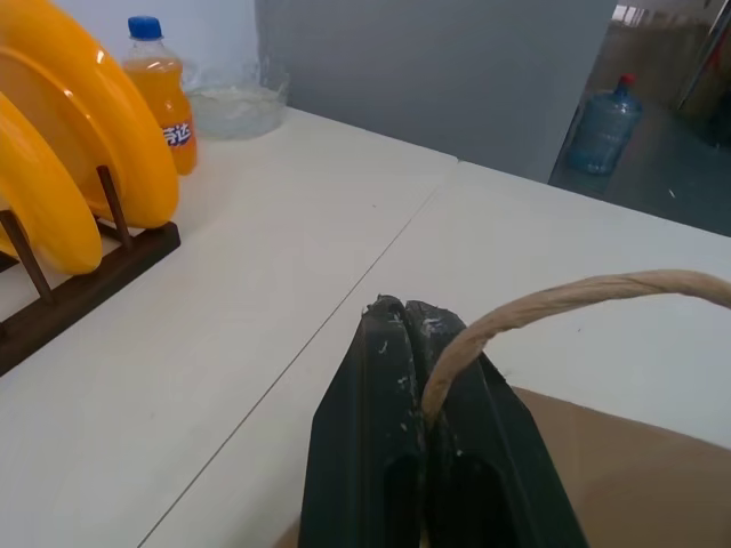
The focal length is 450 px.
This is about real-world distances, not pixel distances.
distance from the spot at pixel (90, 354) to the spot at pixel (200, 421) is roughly 103mm
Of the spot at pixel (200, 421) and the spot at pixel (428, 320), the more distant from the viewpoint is the spot at pixel (200, 421).
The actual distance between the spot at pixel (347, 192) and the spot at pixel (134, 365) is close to 294mm.
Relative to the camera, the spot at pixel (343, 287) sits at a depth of 392mm.
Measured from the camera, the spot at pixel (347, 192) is 515mm away.
